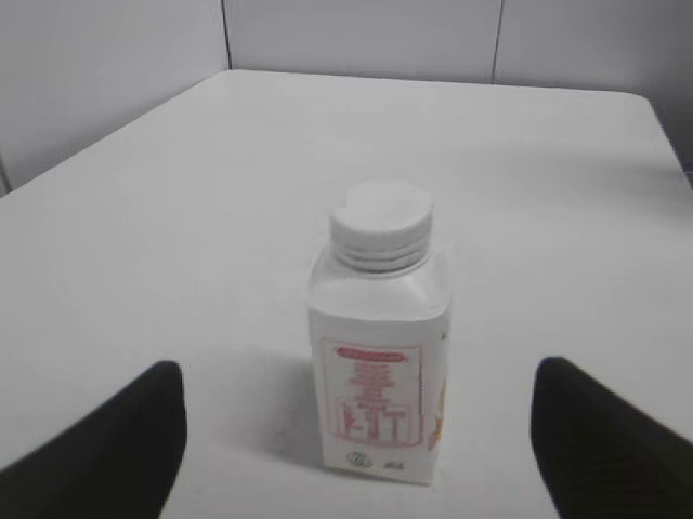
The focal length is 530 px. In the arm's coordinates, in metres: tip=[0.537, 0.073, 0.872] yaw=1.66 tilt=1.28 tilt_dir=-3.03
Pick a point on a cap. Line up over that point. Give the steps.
Cap: at (381, 224)
Where the gripper would land: below the picture
Gap right in the picture ≈ 0.007 m
Gap up in the picture ≈ 0.061 m
Picture right, in the arm's axes = (cos(yaw), sin(yaw)) = (cos(1.66), sin(1.66)) = (-0.089, 0.996)
Picture up, in the arm's axes = (-sin(yaw), cos(yaw)) = (-0.996, -0.089)
Move = gap right × picture right + gap up × picture up = 0.007 × (-0.089, 0.996) + 0.061 × (-0.996, -0.089) = (-0.061, 0.002) m
Target = tip + move = (0.537, 0.073) + (-0.061, 0.002) = (0.476, 0.075) m
Length of the move = √((-0.061)² + 0.002²) = 0.061 m
Lined up to begin with (within 0.02 m)? 0.061 ≥ 0.02, so no
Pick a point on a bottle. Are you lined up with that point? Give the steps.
Bottle: at (378, 358)
Where the gripper would land: below the picture
Gap right in the picture ≈ 0.005 m
Gap up in the picture ≈ 0.041 m
Picture right, in the arm's axes = (cos(yaw), sin(yaw)) = (cos(1.66), sin(1.66)) = (-0.089, 0.996)
Picture up, in the arm's axes = (-sin(yaw), cos(yaw)) = (-0.996, -0.089)
Move = gap right × picture right + gap up × picture up = 0.005 × (-0.089, 0.996) + 0.041 × (-0.996, -0.089) = (-0.041, 0.001) m
Target = tip + move = (0.537, 0.073) + (-0.041, 0.001) = (0.496, 0.074) m
Length of the move = √((-0.041)² + 0.001²) = 0.041 m
Lined up (within 0.02 m)? 0.041 ≥ 0.02, so no
